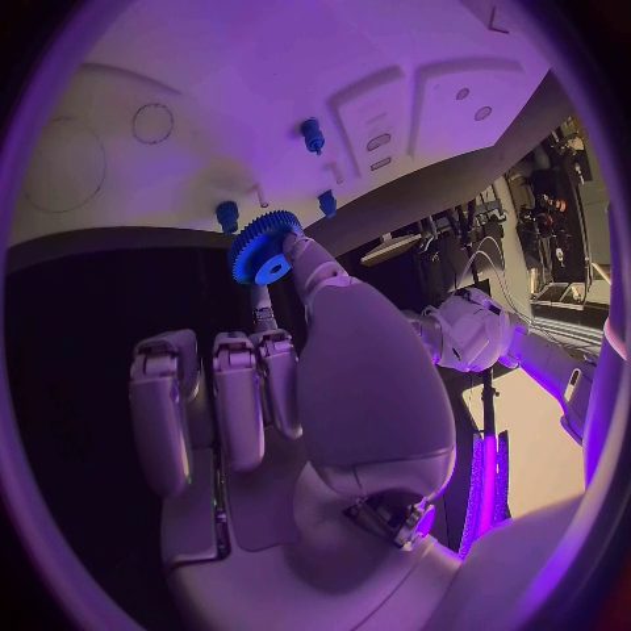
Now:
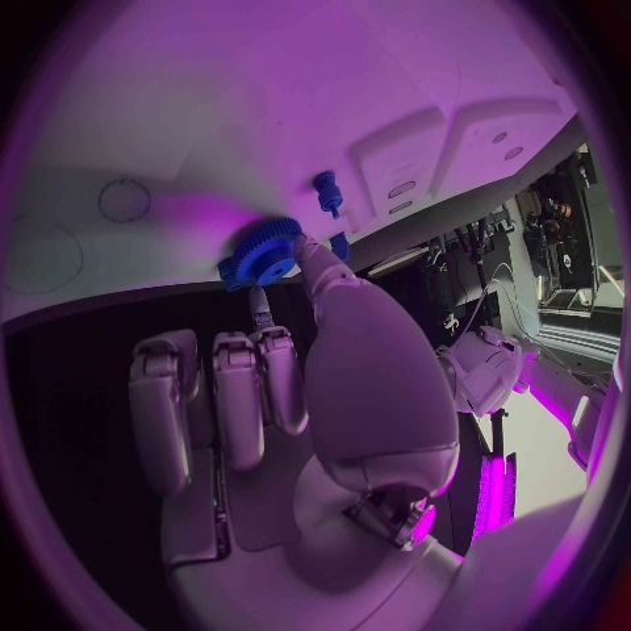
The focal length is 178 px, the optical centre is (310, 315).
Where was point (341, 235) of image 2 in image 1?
[328, 193]
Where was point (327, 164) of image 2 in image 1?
[312, 112]
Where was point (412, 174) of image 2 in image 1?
[385, 125]
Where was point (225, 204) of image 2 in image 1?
[229, 141]
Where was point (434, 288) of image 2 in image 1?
[427, 276]
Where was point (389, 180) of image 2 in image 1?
[365, 131]
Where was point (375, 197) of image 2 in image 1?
[355, 150]
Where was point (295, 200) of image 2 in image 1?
[286, 145]
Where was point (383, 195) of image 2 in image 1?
[362, 146]
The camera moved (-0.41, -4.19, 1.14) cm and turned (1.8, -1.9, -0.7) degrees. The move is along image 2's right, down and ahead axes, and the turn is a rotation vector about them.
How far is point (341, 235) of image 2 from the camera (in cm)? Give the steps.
In image 1: (328, 193)
Lens distortion: too large to triangulate
Depth ≈ 19.6 cm
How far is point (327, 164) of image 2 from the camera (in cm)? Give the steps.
In image 1: (312, 112)
Lens distortion: too large to triangulate
Depth ≈ 8.4 cm
